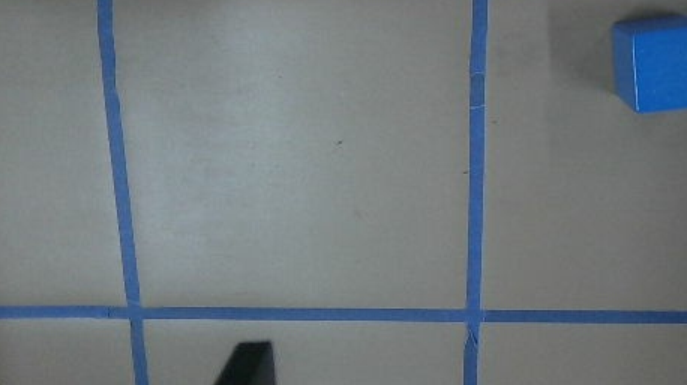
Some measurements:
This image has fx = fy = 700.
How far would my fingertips travel in a straight line to get to the blue block in cm? Round it. Answer: 29 centimetres
